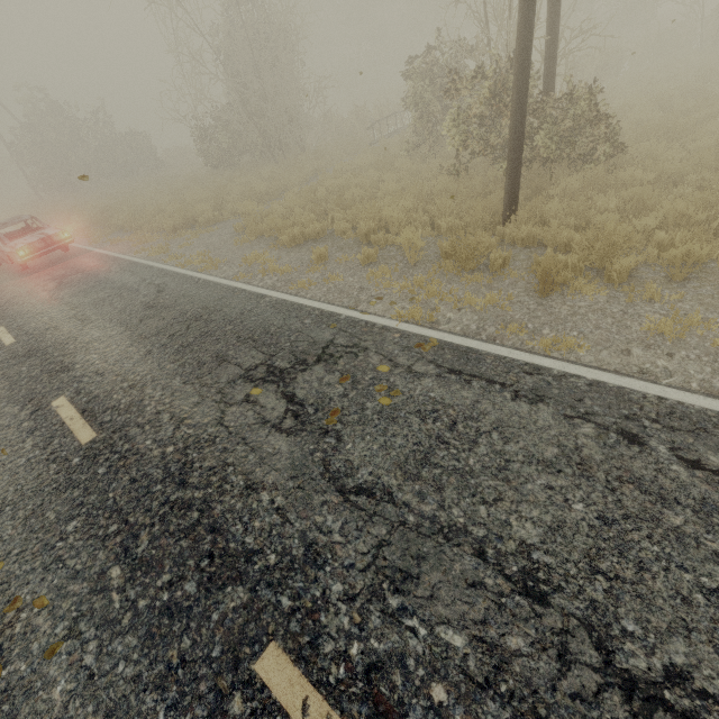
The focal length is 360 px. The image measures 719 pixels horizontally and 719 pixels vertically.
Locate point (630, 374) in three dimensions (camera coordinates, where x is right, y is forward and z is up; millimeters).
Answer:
(2826, 3744, -158)

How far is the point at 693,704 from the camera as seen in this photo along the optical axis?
5.90 feet

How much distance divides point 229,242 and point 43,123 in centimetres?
3235

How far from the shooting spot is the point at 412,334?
4.90 meters

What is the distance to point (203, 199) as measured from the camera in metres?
14.8

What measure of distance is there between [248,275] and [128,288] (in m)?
3.07

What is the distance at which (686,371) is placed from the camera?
3.67 meters

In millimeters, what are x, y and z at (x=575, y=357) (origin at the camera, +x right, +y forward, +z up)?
(2463, 4094, 19)

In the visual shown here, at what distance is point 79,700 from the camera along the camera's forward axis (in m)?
2.35

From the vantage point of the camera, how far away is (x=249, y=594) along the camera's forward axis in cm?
262

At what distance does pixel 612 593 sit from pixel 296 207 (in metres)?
11.8

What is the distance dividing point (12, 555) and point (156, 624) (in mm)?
1892

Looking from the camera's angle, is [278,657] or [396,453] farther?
[396,453]

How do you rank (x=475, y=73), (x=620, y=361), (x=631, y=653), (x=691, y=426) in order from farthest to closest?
(x=475, y=73) → (x=620, y=361) → (x=691, y=426) → (x=631, y=653)

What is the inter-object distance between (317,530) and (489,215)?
7.40 m

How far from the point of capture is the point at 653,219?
5906mm

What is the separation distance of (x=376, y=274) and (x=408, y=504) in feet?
15.5

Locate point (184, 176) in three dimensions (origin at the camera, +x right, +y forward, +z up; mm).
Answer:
(-10972, 22578, 11465)

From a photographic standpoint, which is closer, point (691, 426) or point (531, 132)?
point (691, 426)

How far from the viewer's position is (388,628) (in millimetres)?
2297

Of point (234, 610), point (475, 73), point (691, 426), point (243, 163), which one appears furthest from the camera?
point (243, 163)

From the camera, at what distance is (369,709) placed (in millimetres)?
2020

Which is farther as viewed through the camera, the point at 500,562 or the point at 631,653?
the point at 500,562
